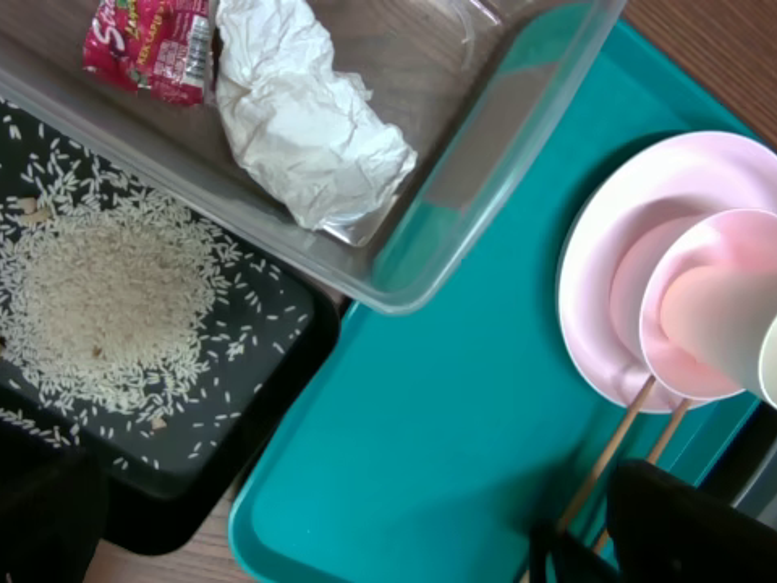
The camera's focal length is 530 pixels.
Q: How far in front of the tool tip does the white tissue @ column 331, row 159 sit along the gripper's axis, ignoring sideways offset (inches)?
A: 7.5 in
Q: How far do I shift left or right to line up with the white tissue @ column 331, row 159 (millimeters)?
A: 14 mm to the left
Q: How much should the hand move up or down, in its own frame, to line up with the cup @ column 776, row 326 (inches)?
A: 2.4 in down
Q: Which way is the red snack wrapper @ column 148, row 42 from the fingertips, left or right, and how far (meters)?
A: 0.104 m to the left
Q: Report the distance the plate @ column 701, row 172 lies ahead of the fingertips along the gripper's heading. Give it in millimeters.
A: 258 mm
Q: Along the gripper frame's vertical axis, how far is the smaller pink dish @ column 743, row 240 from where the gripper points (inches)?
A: 1.7 in down
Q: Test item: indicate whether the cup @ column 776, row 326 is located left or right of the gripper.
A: Right
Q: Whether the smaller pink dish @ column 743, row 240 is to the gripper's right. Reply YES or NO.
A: YES
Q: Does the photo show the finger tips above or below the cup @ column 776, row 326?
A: Below
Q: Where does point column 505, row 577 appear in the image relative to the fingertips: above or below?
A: Below
